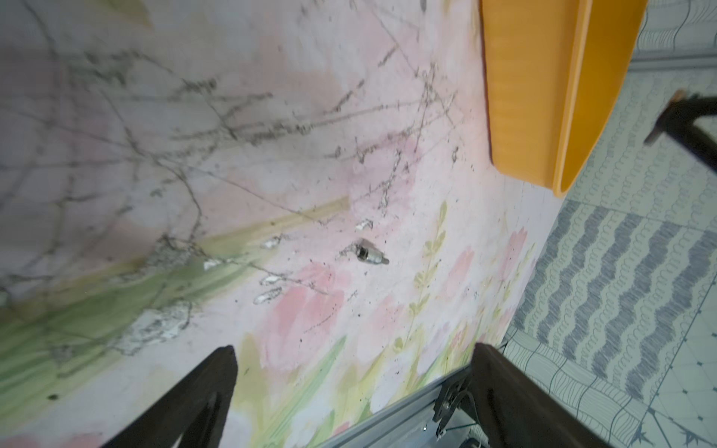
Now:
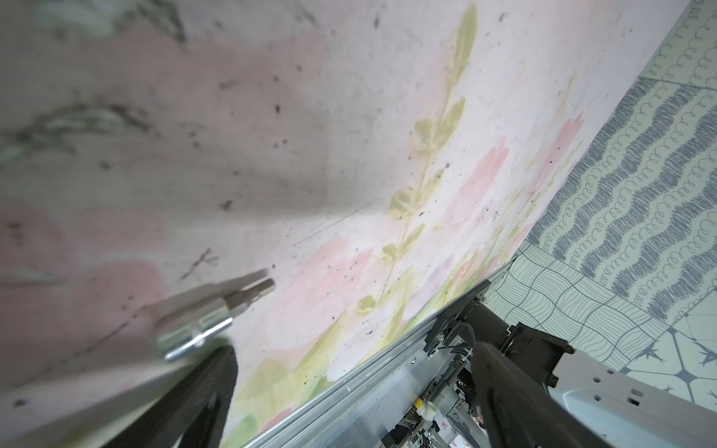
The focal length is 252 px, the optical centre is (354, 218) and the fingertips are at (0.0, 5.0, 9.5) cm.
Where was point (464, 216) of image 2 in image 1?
[453, 292]
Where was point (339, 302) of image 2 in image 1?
[386, 335]
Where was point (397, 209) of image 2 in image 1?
[416, 281]
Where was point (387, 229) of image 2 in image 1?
[412, 292]
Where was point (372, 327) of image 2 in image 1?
[399, 368]
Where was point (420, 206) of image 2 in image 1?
[427, 281]
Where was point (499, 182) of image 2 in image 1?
[472, 270]
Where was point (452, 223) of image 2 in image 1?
[446, 295]
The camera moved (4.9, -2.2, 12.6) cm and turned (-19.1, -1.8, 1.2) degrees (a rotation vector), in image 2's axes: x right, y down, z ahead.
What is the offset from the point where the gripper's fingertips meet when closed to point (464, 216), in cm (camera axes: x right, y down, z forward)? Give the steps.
In image 1: (453, 292)
Lens distortion: small, but non-square pixels can throw off triangulation
Depth ≈ 20.2 cm
Right of the camera = (x - centre x) * depth / focal length = (464 - 354) * 20.2 / 252 = 8.8 cm
Down from the camera = (y - centre y) * depth / focal length = (216 - 218) * 20.2 / 252 = -0.2 cm
From the fingertips = (right, down, depth) - fingertips = (8.8, -0.2, 20.2) - (0.0, 5.0, 9.5) = (8.8, -5.2, 10.7) cm
Between the fingers? no
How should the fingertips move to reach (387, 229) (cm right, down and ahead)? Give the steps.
In image 1: (412, 292)
Lens distortion: small
With the camera's turn undone = (412, 292) rotated by (19.1, 1.8, -1.2) degrees = (419, 205)
Parallax in x = 419 - 387 = 32 px
Pixels from centre = 419 - 354 = 65 px
Depth = (focal length * move right - pixels from centre * move ahead) / parallax = (252 * 4.9 - 65 * 12.6) / 32 = (1234.8 - 819) / 32 = 415.8 / 32 = 13.0 cm
Right of the camera = (x - centre x) * depth / focal length = (387 - 354) * 13.0 / 252 = 1.7 cm
Down from the camera = (y - centre y) * depth / focal length = (229 - 218) * 13.0 / 252 = 0.6 cm
From the fingertips = (right, down, depth) - fingertips = (1.7, 0.6, 13.0) - (0.0, 5.0, 9.5) = (1.7, -4.4, 3.5) cm
Between the fingers? no
